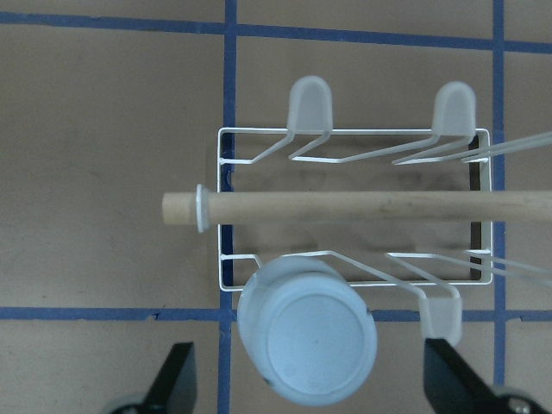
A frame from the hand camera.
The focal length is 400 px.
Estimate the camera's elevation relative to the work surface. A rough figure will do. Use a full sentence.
The camera is 13 inches above the work surface.
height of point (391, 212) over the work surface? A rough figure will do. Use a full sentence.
Point (391, 212) is 7 inches above the work surface.
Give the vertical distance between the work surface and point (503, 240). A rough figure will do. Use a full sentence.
Measured up from the work surface, point (503, 240) is at 0 inches.
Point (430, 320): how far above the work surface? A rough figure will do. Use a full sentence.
Point (430, 320) is 6 inches above the work surface.
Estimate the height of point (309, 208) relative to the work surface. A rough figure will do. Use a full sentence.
Relative to the work surface, the height of point (309, 208) is 7 inches.
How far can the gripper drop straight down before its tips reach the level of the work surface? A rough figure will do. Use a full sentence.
To bring its tips level with the work surface, the hand must descend 7 inches.
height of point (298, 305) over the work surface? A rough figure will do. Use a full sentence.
Measured up from the work surface, point (298, 305) is at 6 inches.
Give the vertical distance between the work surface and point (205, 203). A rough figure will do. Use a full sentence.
Relative to the work surface, the height of point (205, 203) is 7 inches.
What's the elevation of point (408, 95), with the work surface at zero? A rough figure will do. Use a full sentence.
Point (408, 95) is 0 inches above the work surface.
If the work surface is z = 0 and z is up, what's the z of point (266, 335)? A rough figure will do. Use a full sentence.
Relative to the work surface, the height of point (266, 335) is 6 inches.
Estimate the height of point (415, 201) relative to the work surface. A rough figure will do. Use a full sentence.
Relative to the work surface, the height of point (415, 201) is 7 inches.
